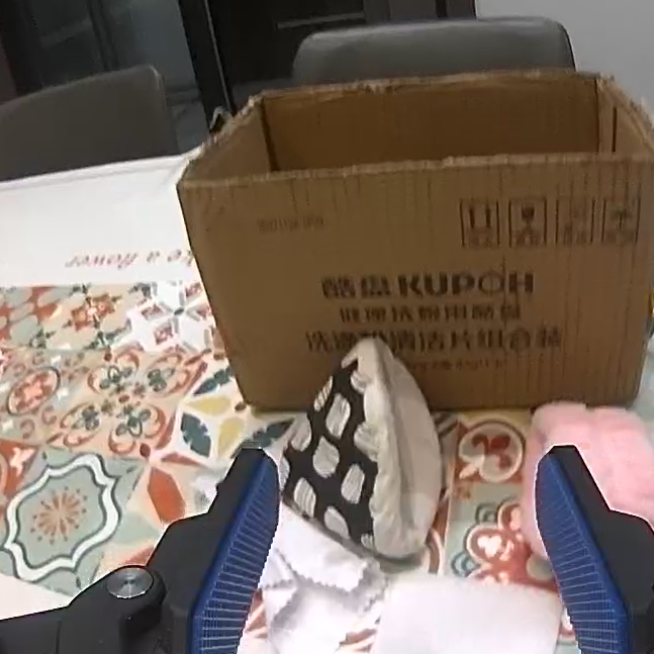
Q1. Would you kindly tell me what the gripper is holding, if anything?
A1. Nothing; it's open and empty.

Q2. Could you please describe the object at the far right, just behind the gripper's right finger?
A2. It is a soft, fluffy pink item that looks like a piece of plush fabric.

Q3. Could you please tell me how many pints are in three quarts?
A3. There are six pints in three quarts.

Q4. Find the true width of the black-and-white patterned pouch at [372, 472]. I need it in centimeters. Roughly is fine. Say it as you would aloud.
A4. eight centimetres

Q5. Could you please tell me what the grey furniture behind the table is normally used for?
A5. It is normally used for sitting on.

